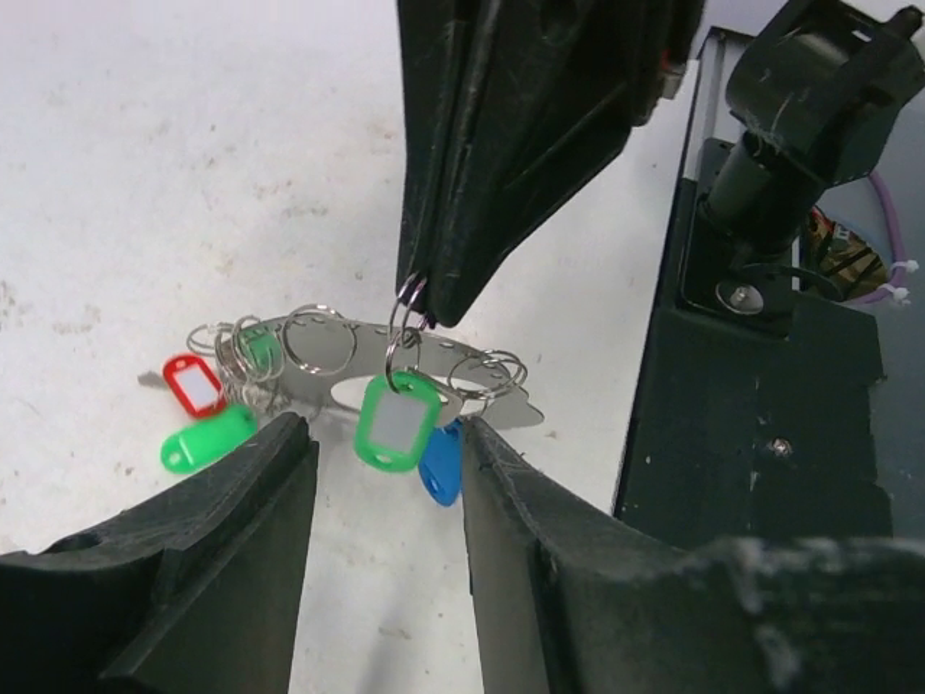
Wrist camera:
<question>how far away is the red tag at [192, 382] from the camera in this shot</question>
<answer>The camera is separated from the red tag at [192, 382] by 33.1 centimetres.</answer>
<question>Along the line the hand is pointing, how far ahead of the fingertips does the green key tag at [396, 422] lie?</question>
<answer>Projected onto the approach axis, the distance from the fingertips to the green key tag at [396, 422] comes to 1.7 centimetres.</answer>
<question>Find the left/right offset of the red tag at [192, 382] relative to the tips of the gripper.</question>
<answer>Taken left-right from the claw, the red tag at [192, 382] is located 10.8 centimetres left.</answer>
